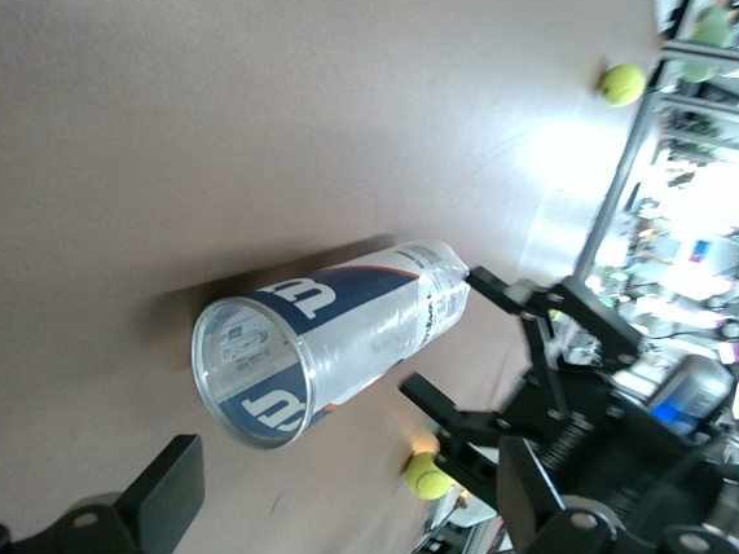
1. In three-dimensional space, how far apart are pixel (337, 79) and the tennis can located at (333, 338)? Tell me briefly.
A string stretched from pixel (337, 79) to the tennis can located at (333, 338) would measure 0.142 metres.
2. In three-dimensional space, how far apart are pixel (623, 479) and pixel (277, 515)? Tell me briefly.
A string stretched from pixel (623, 479) to pixel (277, 515) would measure 0.265 metres.
3. In three-dimensional space, how far apart are pixel (515, 184) and pixel (52, 454)? Tell me briefly.
A string stretched from pixel (515, 184) to pixel (52, 454) would measure 0.588 metres.
4. In three-dimensional space, how far apart are pixel (209, 550) and pixel (412, 221)? Tell me briefly.
A string stretched from pixel (209, 550) to pixel (412, 221) would measure 0.287 metres.
5. From where this photo was taken, how far away is the tennis can located at (333, 338)? Tell me briefly.
The tennis can located at (333, 338) is at a depth of 0.236 metres.
